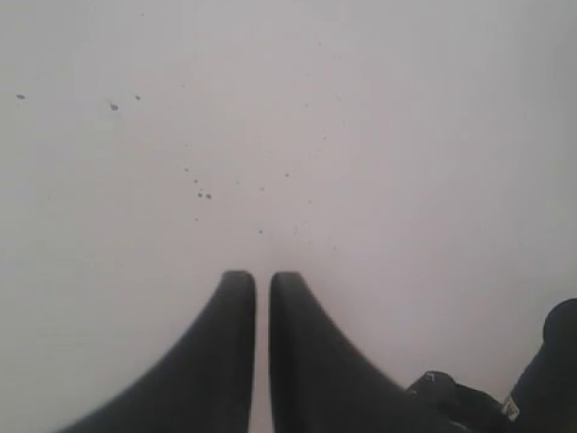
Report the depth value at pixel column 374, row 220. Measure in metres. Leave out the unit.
0.638

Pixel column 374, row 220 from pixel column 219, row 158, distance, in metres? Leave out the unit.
0.176

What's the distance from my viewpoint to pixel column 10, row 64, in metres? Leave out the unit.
0.518

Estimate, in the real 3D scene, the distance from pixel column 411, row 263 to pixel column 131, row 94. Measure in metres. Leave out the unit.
0.338

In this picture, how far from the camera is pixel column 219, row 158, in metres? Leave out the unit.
0.587

